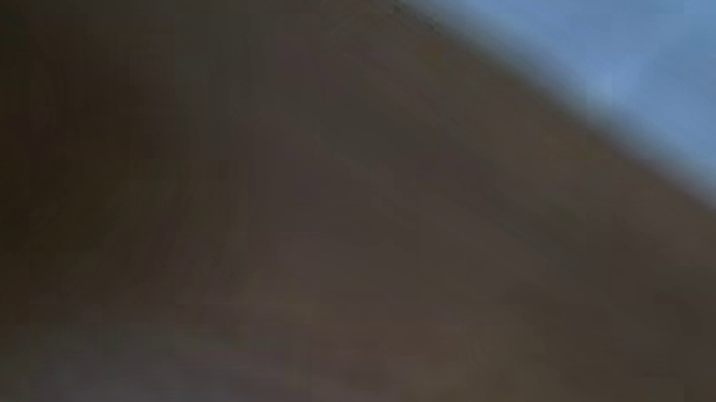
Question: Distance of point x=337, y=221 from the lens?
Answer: 0.480 m.

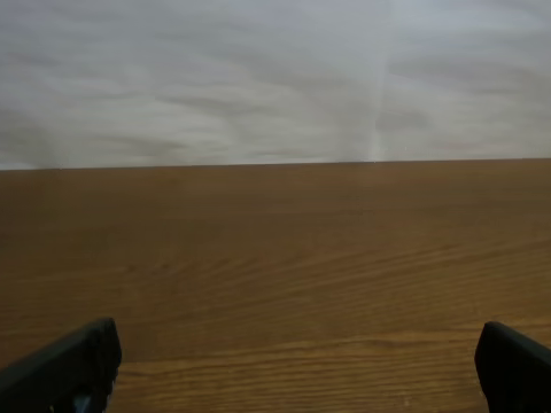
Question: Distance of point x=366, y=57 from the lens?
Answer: 0.578 m.

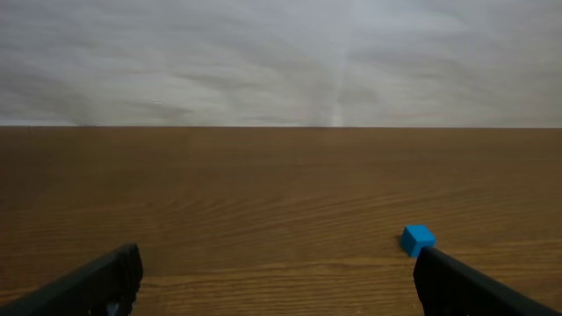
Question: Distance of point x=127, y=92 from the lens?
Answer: 0.569 m.

